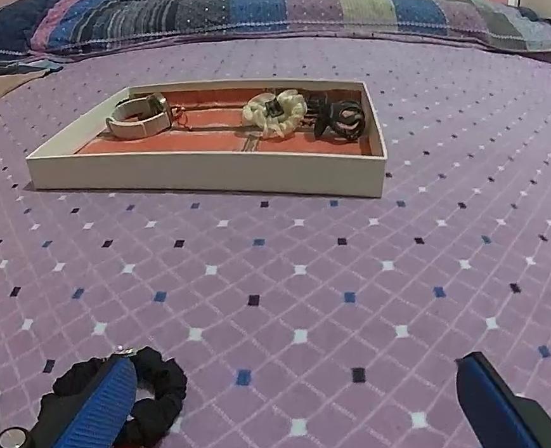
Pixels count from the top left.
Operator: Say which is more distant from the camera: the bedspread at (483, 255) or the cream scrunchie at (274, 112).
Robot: The cream scrunchie.
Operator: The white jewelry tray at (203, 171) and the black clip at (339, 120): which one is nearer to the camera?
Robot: The white jewelry tray.
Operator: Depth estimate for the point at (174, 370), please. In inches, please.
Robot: 6.3 in.
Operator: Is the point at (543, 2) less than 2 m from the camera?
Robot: Yep.
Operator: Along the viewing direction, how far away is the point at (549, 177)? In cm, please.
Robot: 34.5 cm.
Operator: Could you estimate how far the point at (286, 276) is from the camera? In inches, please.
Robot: 9.1 in.
